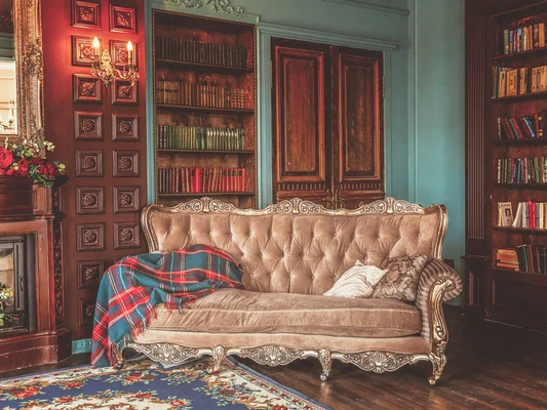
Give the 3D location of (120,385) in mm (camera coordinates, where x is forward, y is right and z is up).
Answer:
(3747, -898, -1063)

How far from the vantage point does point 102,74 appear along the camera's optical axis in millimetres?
4601

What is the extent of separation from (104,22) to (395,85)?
311cm

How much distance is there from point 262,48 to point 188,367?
297cm

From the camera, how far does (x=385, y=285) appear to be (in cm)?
405

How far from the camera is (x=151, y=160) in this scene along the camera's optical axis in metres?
5.15

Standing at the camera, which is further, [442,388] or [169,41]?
[169,41]

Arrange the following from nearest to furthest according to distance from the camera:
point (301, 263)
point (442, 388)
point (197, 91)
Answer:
point (442, 388)
point (301, 263)
point (197, 91)

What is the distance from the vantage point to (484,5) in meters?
5.43

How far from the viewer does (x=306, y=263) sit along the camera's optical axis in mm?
4572

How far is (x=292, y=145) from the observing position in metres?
5.94

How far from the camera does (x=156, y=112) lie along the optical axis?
5203 millimetres

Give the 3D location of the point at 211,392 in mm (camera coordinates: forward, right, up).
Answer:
(3612, -349, -1062)

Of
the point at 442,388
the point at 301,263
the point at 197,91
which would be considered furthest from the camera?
the point at 197,91

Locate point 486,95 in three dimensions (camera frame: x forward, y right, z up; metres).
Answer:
(5.48, 1.85, 0.95)

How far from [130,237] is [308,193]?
6.10 ft

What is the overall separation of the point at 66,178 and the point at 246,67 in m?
2.03

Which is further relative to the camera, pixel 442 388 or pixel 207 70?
pixel 207 70

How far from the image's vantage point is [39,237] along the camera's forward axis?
434 centimetres

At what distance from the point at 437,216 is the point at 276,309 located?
4.42ft

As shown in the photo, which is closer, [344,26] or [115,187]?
[115,187]

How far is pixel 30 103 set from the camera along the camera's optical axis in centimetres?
447

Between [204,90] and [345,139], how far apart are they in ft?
5.02
